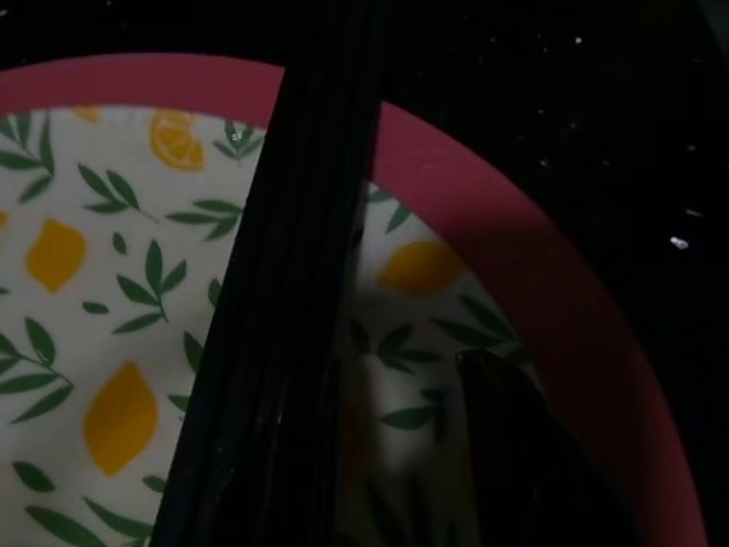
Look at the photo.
Give me the direct distance from the spot at pixel (161,272) to the spot at pixel (424,234). (in inches) Roughly is fine.
2 in.

Say which is nearer to the lens: the spot at pixel (406,342) or the spot at pixel (26,93).
The spot at pixel (406,342).

Guess how far the spot at pixel (161,272) is from the lens. (in inches) Roughly is fine.
5 in.

What's the straight distance from the spot at pixel (201,265) over to the spot at pixel (406,342) in inches? Roughly is fine.
2 in.

What's the range from the camera to the spot at pixel (234,225) in inches? Roughly is fine.
5 in.

is the spot at pixel (201,265) further away than 11 in from cam
Yes or no?
No.

If I drew a straight line from the spot at pixel (44,398) to the spot at pixel (26,93), how long would it be in inches? Roughly is fine.
3 in.

